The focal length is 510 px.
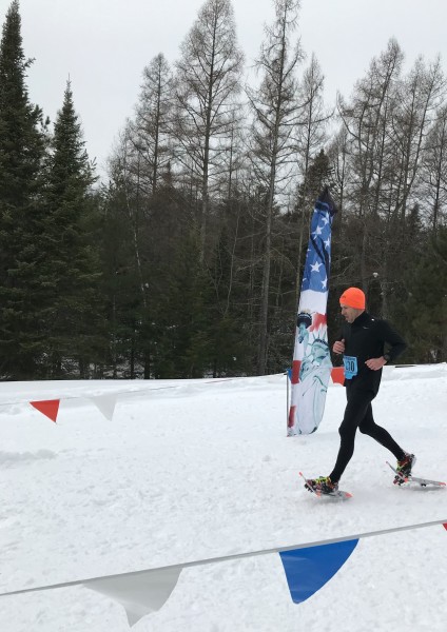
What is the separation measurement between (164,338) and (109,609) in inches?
843

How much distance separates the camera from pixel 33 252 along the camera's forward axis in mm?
19500

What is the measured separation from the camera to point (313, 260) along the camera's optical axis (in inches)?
281

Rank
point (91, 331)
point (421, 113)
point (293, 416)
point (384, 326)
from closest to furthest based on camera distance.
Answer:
point (384, 326) → point (293, 416) → point (91, 331) → point (421, 113)

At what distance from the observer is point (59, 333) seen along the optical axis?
21.5 meters

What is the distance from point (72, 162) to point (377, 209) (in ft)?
51.4

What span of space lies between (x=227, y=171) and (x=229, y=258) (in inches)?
262

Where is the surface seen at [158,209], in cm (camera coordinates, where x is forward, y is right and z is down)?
(3048, -386, -638)

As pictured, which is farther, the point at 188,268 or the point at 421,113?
the point at 421,113

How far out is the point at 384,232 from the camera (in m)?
27.0

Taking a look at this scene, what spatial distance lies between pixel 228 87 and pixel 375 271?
1217cm

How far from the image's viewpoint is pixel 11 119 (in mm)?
20203

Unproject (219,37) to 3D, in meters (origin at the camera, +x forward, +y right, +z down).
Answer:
(25.72, -0.19, -14.02)

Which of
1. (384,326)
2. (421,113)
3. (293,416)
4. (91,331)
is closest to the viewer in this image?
(384,326)

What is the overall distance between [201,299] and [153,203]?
872 centimetres

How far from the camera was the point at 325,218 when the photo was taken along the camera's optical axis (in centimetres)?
725

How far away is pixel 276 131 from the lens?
22.2m

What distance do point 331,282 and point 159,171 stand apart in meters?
12.3

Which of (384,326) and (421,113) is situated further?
(421,113)

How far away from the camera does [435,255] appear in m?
24.5

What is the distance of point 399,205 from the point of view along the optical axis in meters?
27.6

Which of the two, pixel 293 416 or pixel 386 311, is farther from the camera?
pixel 386 311

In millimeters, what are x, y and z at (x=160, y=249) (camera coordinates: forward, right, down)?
(29609, -3630, -3875)
